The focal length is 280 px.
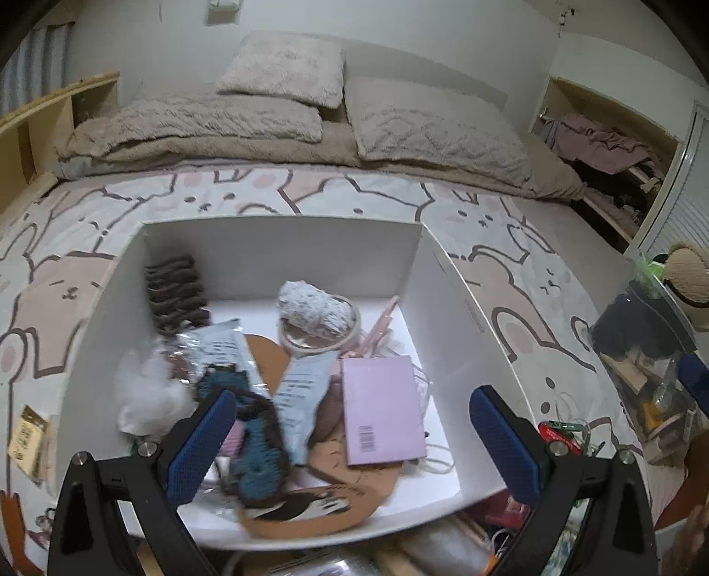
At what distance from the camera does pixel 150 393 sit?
14.2 centimetres

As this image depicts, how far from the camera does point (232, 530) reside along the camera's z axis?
0.146 meters

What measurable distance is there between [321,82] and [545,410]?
961 millimetres

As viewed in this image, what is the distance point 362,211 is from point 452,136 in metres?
0.497

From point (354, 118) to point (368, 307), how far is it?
70.9 cm

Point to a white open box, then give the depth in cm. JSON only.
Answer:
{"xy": [464, 310], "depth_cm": 23.5}

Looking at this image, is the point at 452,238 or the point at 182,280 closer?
the point at 182,280

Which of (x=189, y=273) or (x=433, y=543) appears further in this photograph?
(x=189, y=273)

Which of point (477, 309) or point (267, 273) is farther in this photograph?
point (267, 273)

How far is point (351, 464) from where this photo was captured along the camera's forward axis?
0.185 meters

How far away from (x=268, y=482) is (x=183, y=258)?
22.3 centimetres

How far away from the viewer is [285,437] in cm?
18.3

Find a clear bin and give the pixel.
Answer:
(652,361)

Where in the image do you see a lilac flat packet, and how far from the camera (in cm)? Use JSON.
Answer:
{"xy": [382, 416], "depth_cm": 21.4}

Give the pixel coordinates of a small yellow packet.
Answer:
[27, 437]

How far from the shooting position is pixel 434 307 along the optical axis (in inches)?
11.18

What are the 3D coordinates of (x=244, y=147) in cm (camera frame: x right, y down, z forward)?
(-27.8, -36.6, 62.2)

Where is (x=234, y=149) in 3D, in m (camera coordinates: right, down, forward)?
(-0.302, -0.362, 0.615)

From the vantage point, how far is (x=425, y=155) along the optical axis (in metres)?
0.752

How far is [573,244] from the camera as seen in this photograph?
0.685 metres

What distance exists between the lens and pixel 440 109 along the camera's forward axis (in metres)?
0.780
